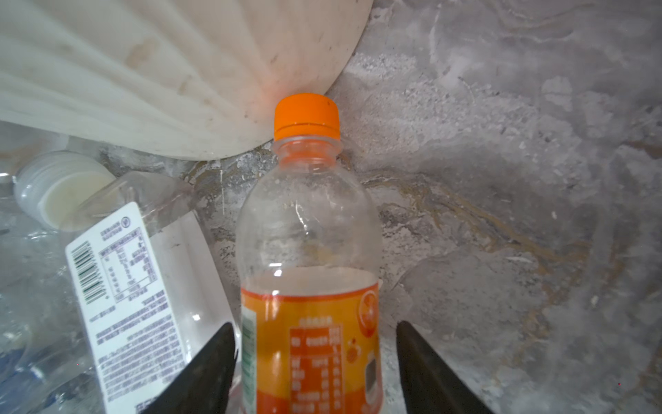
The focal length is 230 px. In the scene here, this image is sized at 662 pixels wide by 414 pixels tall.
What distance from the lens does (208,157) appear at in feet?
0.47

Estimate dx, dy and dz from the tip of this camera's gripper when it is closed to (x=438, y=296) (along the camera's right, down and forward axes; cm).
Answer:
(6.3, -0.6, 2.1)

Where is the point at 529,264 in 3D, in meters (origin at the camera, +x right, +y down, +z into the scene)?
(0.100, 0.027, 0.108)

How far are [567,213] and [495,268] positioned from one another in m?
0.04

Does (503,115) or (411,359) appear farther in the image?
(503,115)

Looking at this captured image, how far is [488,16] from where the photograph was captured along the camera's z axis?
0.387ft

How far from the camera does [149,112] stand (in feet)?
0.27

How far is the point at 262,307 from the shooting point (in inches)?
3.06

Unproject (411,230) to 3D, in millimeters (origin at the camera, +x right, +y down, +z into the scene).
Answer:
(51, 14, 121)

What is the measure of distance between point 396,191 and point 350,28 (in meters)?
0.08

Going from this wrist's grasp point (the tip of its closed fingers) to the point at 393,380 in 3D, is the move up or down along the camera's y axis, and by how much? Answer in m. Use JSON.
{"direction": "down", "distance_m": 0.035}

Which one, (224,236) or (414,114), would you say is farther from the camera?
(224,236)

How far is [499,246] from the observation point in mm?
111

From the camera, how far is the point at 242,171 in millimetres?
147

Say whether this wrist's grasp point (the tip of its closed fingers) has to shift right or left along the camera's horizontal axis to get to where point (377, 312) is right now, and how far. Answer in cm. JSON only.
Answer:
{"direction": "right", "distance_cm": 2.5}

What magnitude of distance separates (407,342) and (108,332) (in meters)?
0.14

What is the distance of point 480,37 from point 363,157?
0.266ft

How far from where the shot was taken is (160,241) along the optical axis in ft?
0.37

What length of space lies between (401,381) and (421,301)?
38mm

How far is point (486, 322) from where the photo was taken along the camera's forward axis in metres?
0.11

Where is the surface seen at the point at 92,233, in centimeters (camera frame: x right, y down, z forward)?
(-11.5, 1.5, 12.0)

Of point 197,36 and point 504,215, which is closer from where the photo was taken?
point 197,36

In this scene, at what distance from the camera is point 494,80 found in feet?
0.38

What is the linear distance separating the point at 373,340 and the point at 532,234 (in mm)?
91

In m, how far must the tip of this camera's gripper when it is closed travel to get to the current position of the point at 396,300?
0.05
